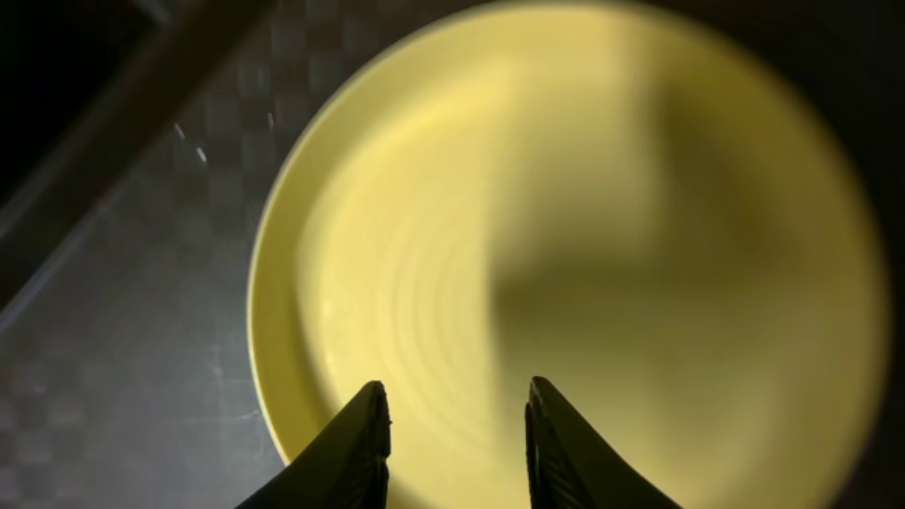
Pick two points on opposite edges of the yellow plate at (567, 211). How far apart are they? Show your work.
Real span ≈ 20.8 cm
Edges: (255, 254), (879, 256)
Apparent span = √((879 - 255)² + (256 - 254)²) = 624 px
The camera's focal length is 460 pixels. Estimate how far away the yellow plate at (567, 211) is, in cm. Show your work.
Distance = focal length · real span / apparent span = 460 · 20.8 / 624 = 15.3 cm
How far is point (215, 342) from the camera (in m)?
0.161
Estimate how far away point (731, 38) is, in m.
0.157
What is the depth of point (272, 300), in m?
0.148
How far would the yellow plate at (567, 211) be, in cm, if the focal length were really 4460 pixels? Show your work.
Distance = focal length · real span / apparent span = 4460 · 20.8 / 624 = 148.7 cm
